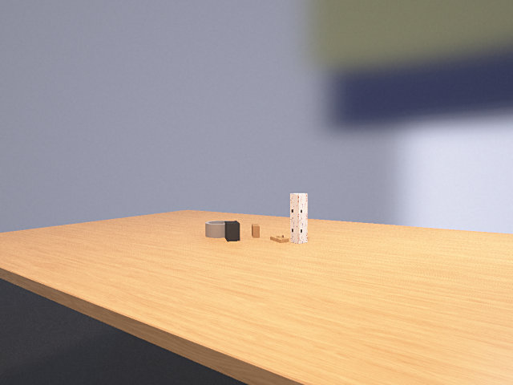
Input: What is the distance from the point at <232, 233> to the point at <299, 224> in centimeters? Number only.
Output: 22.1
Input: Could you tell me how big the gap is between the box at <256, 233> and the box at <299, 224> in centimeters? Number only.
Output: 13.2
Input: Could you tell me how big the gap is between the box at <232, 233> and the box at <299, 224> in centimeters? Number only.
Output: 16.6
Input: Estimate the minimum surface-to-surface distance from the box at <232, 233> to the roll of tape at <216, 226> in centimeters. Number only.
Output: 1.1
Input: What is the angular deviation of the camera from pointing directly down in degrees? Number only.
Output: 87
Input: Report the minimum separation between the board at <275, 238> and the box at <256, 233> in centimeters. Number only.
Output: 5.4
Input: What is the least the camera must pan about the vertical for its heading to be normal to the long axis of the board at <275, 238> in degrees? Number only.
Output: 62
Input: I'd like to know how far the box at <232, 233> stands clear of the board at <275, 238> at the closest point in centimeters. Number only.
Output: 10.1
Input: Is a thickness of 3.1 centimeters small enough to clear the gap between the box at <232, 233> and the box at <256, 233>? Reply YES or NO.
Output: YES
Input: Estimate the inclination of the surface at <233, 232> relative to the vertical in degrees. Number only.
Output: 0
